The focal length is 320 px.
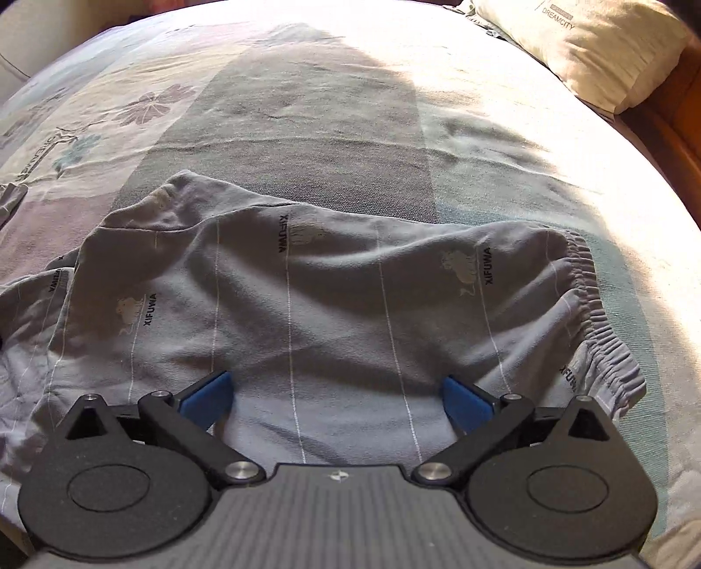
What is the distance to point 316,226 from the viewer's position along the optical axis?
17.3 centimetres

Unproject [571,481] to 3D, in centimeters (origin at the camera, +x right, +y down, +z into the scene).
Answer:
(4.3, 3.4, 4.2)

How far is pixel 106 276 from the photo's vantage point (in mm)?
154

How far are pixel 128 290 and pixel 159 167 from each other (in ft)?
0.409

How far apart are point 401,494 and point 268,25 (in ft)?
2.366

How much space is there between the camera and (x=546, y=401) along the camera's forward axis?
12.8 cm

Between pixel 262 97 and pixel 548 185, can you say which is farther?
pixel 262 97

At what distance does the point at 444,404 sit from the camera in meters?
0.138

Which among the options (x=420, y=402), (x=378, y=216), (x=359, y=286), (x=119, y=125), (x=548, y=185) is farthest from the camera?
(x=119, y=125)

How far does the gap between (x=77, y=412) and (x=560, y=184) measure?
352 millimetres

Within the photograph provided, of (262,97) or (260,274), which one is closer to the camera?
(260,274)

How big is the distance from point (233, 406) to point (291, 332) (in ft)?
0.146

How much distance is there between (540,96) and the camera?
0.350 meters

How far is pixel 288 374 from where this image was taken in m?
0.146

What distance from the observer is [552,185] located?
0.769 ft

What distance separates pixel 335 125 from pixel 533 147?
8.04 inches

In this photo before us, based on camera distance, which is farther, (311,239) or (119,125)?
(119,125)

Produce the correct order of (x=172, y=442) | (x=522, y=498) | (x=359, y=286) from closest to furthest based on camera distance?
(x=522, y=498) → (x=172, y=442) → (x=359, y=286)

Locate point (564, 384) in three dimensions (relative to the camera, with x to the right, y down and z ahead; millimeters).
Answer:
(107, 40, 125)

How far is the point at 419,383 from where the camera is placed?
5.71 inches

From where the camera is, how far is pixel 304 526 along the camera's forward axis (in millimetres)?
41

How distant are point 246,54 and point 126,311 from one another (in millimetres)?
410

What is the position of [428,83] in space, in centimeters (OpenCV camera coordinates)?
(10.6, -25.8, 31.6)
